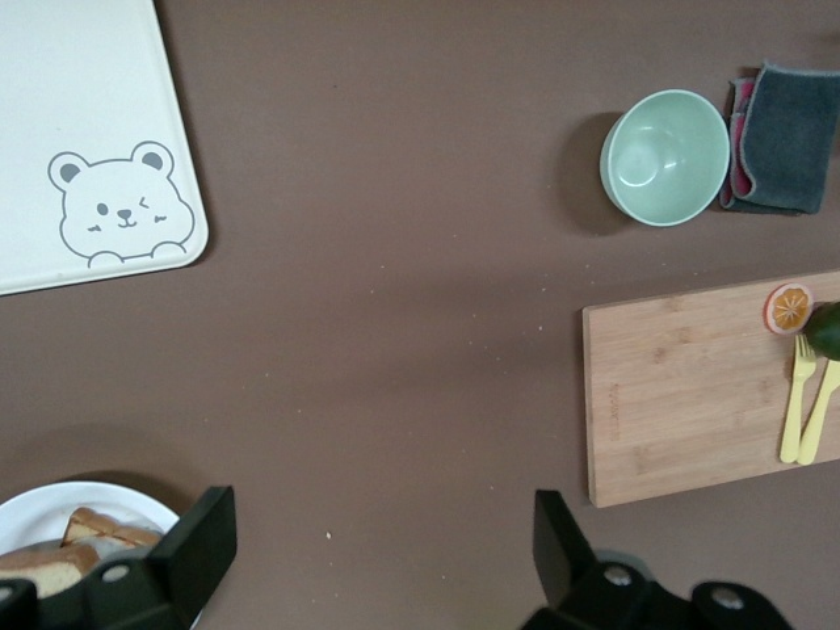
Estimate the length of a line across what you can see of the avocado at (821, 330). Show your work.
Actual size ≈ 5.5 cm
Edges: (821, 305), (821, 355)
Apparent size = 355 − 305 = 50 px
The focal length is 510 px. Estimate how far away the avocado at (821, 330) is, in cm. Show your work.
Distance from the camera = focal length × actual size / apparent size = 510 × 5.5 / 50 = 56.1 cm
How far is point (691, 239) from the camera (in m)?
0.542
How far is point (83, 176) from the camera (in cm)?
44.5
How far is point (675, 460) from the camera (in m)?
0.585
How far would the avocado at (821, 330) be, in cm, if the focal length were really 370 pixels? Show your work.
Distance from the camera = focal length × actual size / apparent size = 370 × 5.5 / 50 = 40.7 cm
